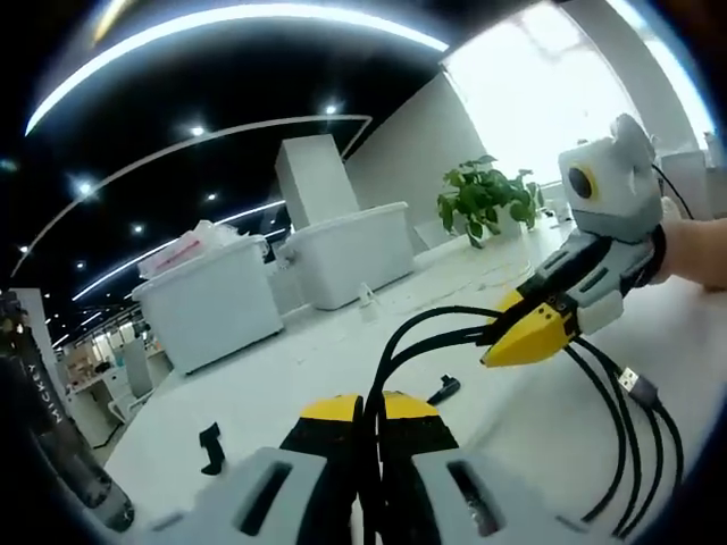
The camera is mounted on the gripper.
camera proximity the white desktop seen at 307,363 vs the black Velcro strap seen at 211,446 = black Velcro strap
the white desktop seen at 307,363 to the plant seen at 489,195 dist (centimeters) = 76
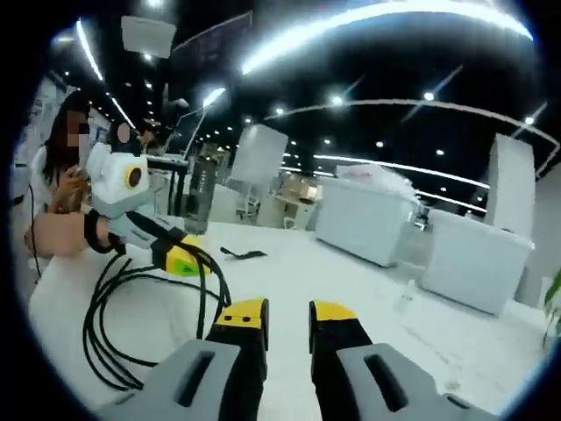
camera proximity the small black Velcro strap seen at 244,256 vs pixel 149,275 = pixel 149,275
pixel 217,246 to the small black Velcro strap seen at 244,256 dist (centimeters) = 8
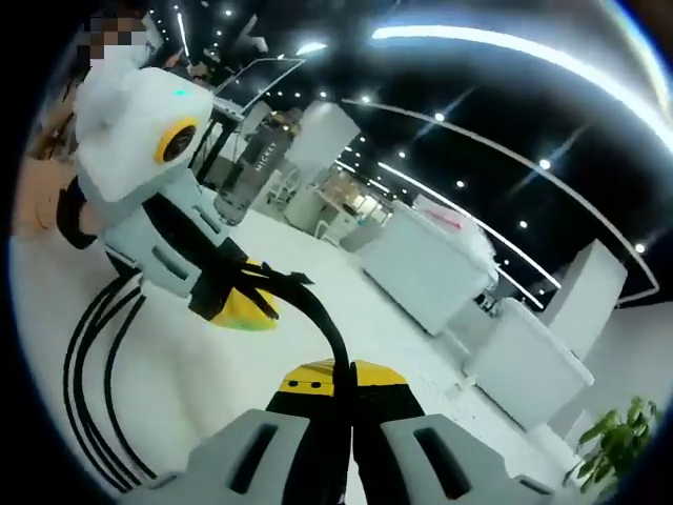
camera proximity pixel 200,152 vs the labelled bottle seen at 247,168 = labelled bottle seen at 247,168
the labelled bottle seen at 247,168 to pixel 302,370 dist (centimeters) = 34
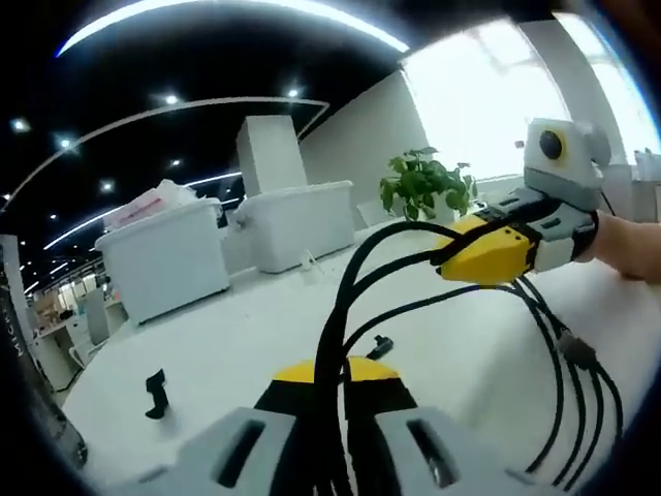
camera proximity pixel 425,395 vs the white bench seen at 207,351 = pixel 425,395
pixel 304,79 to the white bench seen at 207,351 dist (centimeters) = 334
